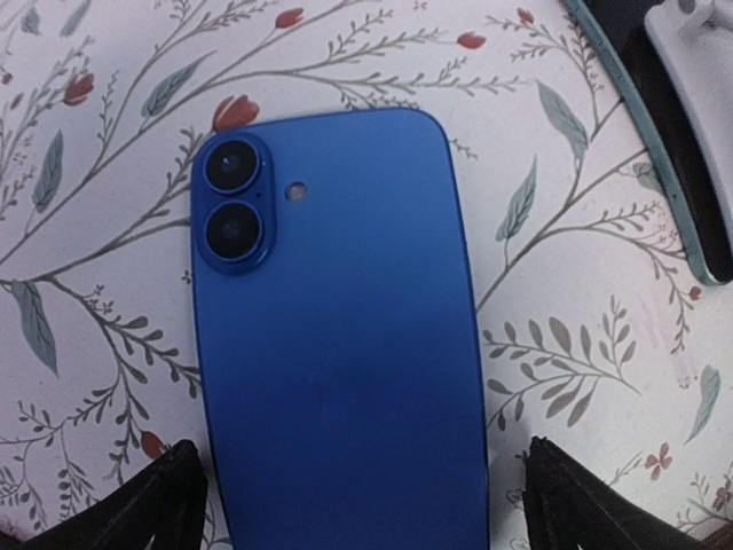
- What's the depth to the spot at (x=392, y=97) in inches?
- 4.3 inches
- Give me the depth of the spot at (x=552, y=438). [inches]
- 3.8 inches
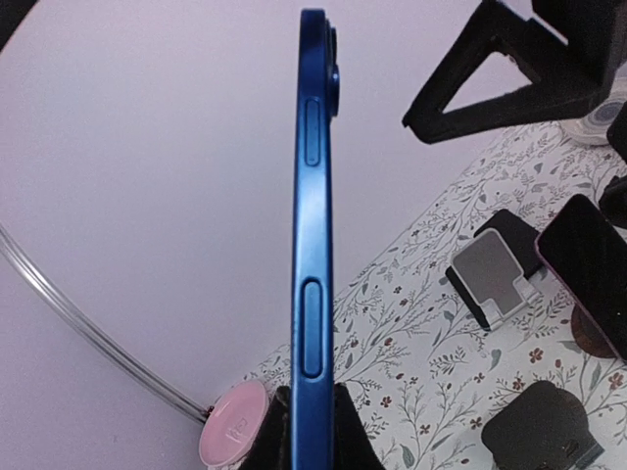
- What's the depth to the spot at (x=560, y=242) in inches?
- 8.7 inches
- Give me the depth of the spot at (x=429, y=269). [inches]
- 20.8 inches
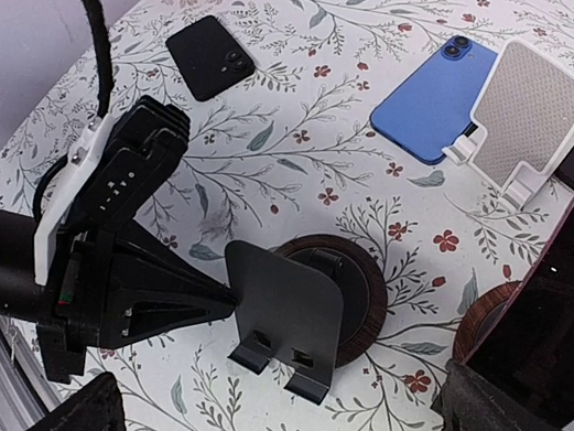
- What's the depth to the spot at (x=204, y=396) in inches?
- 9.3 inches
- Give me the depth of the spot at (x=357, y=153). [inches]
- 11.4 inches
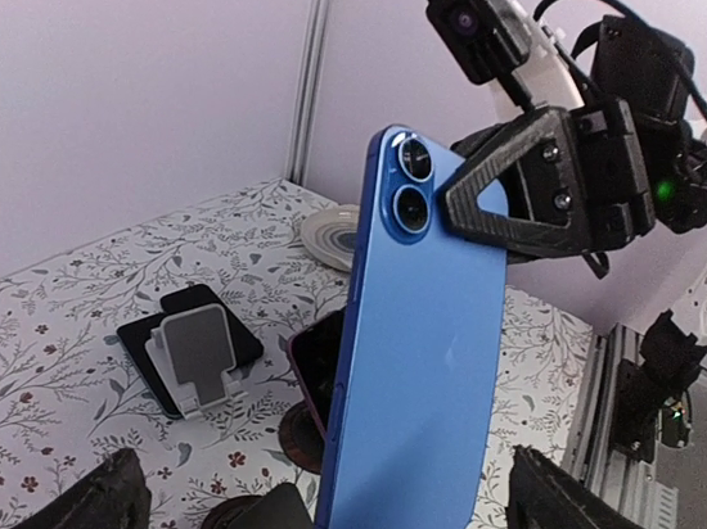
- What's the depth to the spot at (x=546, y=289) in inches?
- 29.1 inches
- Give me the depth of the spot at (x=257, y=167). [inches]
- 34.4 inches
